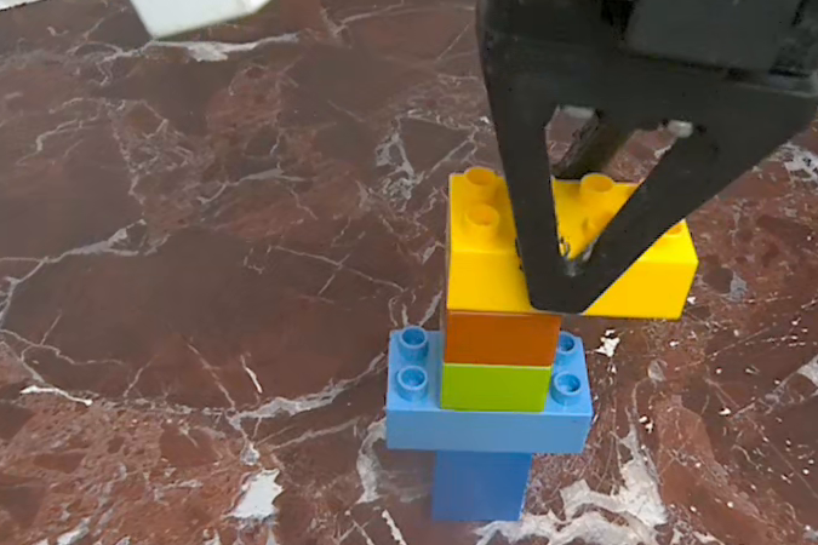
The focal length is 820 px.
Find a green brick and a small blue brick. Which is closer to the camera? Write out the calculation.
Green brick: at (478, 385), depth ≈ 24.2 cm
Small blue brick: at (478, 481), depth ≈ 28.0 cm
Depths: 24.2 < 28.0
Answer: green brick
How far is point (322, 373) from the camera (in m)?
0.328
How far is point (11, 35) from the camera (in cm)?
46.9
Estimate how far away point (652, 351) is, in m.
0.352
